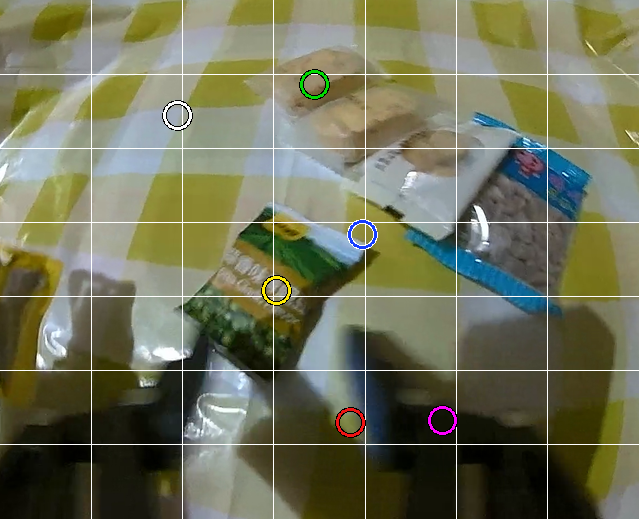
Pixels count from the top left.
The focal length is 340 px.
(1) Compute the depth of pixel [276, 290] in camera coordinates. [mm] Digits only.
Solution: 134
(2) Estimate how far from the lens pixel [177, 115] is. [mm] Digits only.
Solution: 199
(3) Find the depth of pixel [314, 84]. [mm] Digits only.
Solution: 183
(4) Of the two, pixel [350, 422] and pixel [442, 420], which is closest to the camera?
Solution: pixel [442, 420]
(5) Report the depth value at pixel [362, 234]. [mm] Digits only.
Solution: 157
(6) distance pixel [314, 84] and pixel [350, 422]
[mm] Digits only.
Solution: 181
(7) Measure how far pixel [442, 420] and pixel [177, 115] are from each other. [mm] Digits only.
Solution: 225
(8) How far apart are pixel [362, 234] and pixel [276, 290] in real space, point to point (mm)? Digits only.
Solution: 50
